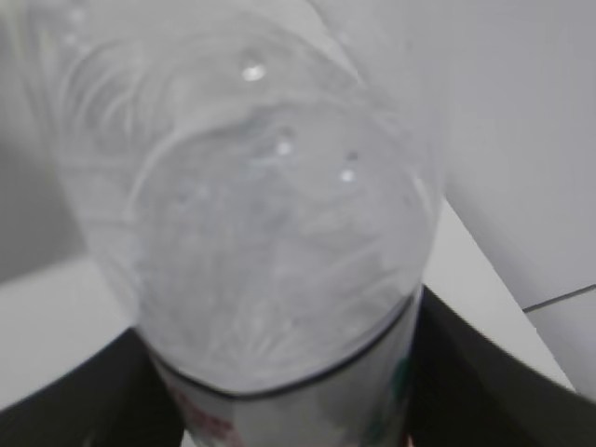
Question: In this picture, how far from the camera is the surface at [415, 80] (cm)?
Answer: 35.7 cm

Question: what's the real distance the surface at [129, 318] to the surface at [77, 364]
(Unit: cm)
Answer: 3.0 cm

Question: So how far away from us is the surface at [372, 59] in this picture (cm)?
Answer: 35.5 cm

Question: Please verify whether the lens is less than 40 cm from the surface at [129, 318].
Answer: yes

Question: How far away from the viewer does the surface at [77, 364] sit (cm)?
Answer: 20.2 cm

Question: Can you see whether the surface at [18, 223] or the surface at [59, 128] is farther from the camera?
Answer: the surface at [59, 128]

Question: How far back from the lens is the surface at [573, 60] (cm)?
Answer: 29.1 cm

